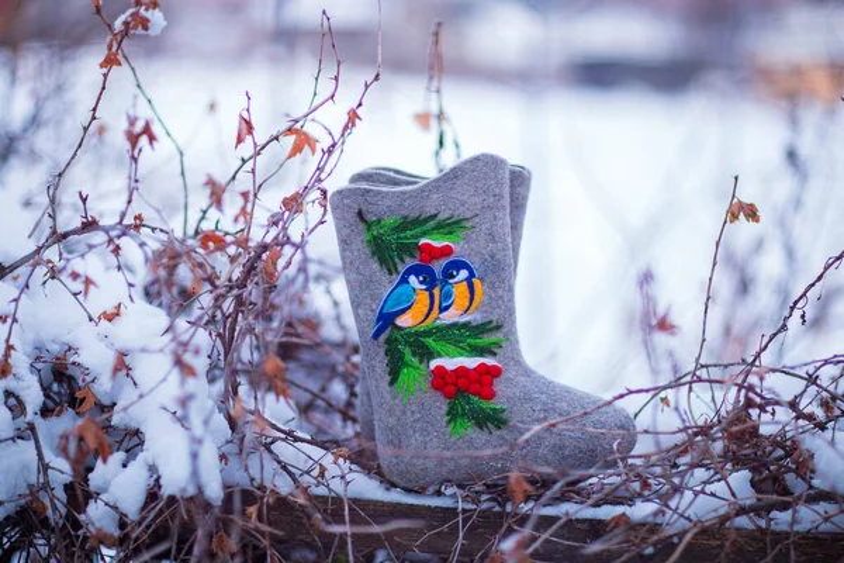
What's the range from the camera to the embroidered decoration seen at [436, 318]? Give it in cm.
109.7 centimetres
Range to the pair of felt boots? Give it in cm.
109.9 centimetres
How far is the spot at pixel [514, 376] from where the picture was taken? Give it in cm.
111.2 centimetres
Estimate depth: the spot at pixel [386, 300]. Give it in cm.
109.5 centimetres
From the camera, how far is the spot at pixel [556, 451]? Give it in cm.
109.5 centimetres
